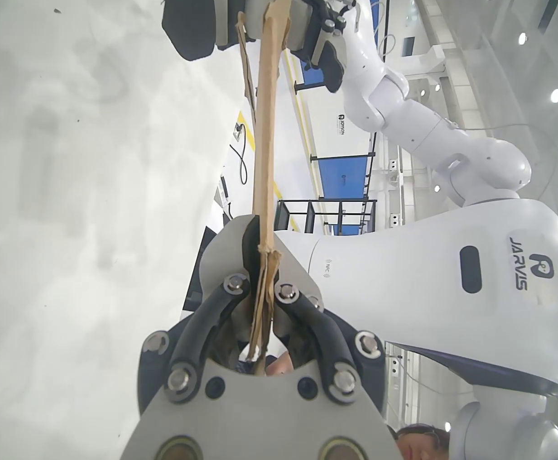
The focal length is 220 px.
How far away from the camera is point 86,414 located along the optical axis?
20.7 cm

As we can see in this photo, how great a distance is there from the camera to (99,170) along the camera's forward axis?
23.1cm

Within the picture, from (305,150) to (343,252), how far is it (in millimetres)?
3675

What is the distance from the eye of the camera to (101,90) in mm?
226

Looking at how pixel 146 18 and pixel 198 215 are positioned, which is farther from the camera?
pixel 198 215

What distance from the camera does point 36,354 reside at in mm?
168

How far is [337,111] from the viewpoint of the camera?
11.374 feet

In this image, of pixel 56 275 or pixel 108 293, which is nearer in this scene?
pixel 56 275

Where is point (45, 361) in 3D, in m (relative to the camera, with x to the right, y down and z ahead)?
(-0.226, 0.128, 0.175)

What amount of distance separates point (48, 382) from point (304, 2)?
16.27 inches

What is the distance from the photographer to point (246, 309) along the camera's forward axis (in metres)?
0.09

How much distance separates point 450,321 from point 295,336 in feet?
1.13

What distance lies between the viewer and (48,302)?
181mm

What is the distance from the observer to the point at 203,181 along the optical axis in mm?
426

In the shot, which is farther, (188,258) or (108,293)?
(188,258)

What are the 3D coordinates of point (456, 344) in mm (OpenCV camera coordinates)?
(256, 164, 306)

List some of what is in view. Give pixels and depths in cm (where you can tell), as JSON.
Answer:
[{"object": "carton", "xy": [267, 141]}, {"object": "tabletop", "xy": [78, 174], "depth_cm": 20.8}]

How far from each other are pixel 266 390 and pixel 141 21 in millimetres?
428
